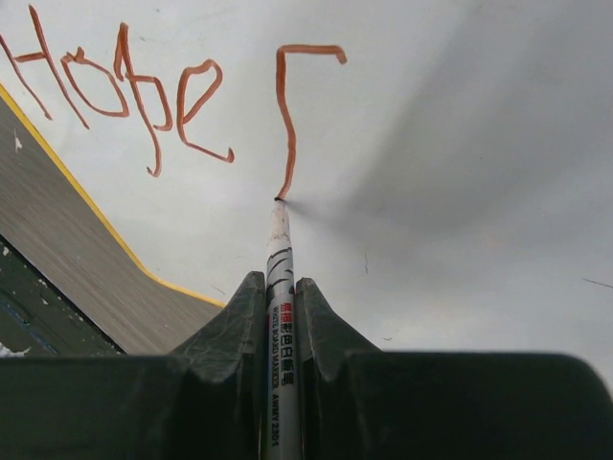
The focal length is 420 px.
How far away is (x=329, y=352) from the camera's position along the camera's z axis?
0.080 m

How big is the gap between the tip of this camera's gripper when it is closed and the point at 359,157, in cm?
5.5

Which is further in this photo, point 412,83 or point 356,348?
point 412,83

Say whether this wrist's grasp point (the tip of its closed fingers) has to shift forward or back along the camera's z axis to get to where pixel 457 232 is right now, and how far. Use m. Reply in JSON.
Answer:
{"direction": "forward", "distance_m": 0.020}

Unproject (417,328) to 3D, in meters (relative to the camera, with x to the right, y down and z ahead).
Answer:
(0.066, 0.058, 0.248)

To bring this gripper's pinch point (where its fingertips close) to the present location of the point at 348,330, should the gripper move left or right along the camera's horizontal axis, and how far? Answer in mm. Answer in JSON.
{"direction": "right", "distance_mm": 18}

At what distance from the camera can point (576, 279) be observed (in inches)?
6.51

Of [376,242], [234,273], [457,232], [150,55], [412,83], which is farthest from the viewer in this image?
[234,273]

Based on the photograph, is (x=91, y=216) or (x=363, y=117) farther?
(x=91, y=216)

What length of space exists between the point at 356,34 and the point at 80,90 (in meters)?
0.128

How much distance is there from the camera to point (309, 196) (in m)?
0.185

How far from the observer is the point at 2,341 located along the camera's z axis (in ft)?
1.476

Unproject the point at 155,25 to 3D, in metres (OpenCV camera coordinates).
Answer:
(-0.050, -0.068, 0.136)

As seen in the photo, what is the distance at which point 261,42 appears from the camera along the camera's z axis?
0.128 metres

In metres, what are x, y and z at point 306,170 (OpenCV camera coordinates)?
(0.000, -0.025, 0.171)

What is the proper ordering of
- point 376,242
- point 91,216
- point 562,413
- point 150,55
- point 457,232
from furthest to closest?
point 91,216 > point 376,242 > point 457,232 > point 150,55 > point 562,413

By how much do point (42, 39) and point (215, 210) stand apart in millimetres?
107

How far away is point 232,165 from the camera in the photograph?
0.608ft

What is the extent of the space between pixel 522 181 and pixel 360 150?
5.4 cm

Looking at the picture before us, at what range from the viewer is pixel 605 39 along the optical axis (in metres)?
0.097

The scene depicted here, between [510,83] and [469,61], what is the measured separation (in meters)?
0.013

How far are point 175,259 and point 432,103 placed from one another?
0.233m

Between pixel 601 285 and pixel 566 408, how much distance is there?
0.161m

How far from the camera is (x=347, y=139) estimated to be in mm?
150

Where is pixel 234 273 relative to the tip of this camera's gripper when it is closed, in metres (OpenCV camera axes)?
(-0.042, 0.010, 0.137)

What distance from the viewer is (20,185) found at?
41.3 centimetres

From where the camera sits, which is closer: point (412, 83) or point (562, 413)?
point (562, 413)
